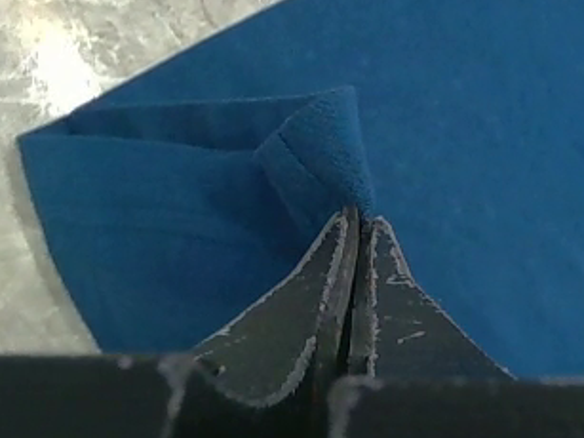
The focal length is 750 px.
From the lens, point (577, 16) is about 13.4 in away.
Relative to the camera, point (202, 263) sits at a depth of 10.1 in.
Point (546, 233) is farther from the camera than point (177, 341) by 2.7 in.
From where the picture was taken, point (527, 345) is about 12.7 in away.
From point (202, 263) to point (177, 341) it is 1.1 in.
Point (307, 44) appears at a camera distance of 11.3 in.
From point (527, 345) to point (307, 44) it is 6.4 in.
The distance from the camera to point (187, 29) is 10.7 in.
